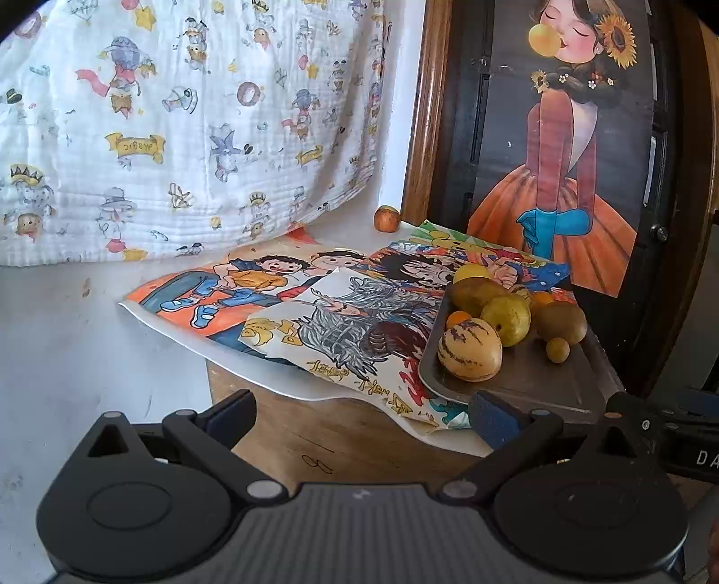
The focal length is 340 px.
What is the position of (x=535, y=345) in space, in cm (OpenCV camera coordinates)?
(19.2, 3.7, 33.3)

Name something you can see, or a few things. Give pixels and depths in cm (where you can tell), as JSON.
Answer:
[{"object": "reddish apple", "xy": [387, 219], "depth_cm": 78.5}, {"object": "tabletop", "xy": [258, 426]}, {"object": "cartoon-print cloth", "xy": [179, 126], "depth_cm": 27.8}]

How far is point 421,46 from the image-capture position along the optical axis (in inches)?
27.04

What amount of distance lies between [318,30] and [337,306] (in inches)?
17.84

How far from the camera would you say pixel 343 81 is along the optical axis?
0.498 meters

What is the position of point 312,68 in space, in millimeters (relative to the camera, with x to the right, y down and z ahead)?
(-79, -382, 416)

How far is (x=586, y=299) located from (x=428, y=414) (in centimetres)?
103.9

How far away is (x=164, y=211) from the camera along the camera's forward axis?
300 millimetres

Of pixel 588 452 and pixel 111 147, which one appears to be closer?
pixel 588 452

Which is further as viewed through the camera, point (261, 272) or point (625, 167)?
point (625, 167)

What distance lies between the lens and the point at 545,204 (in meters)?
0.910

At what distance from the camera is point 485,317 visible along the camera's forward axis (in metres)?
0.318

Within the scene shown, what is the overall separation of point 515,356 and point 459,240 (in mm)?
560

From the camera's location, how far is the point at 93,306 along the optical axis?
0.881 feet

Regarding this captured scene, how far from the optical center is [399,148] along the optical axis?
832 millimetres

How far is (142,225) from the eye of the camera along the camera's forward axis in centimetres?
28.5

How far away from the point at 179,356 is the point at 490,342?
39.5cm

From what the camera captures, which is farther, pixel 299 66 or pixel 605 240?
pixel 605 240
